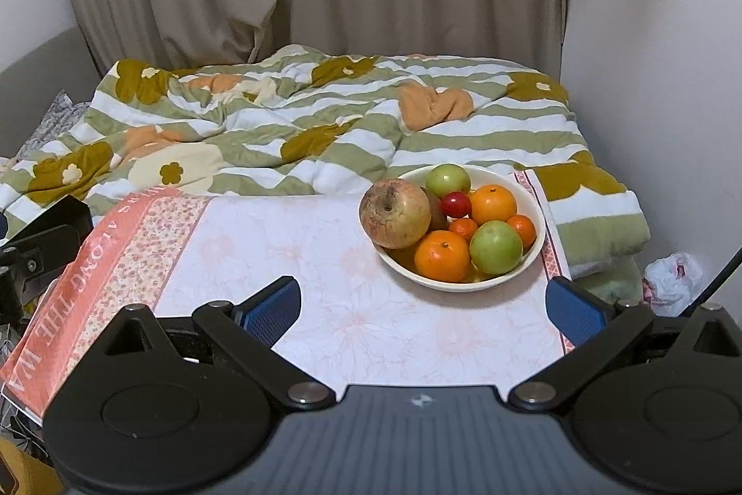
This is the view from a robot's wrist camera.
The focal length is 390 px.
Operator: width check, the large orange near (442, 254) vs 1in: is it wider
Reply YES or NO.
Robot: YES
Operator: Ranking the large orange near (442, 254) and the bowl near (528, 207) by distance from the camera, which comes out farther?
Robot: bowl
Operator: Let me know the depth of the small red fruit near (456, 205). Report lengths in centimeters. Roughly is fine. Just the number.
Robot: 43
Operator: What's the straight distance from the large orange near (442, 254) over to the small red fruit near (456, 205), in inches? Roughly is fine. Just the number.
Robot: 3
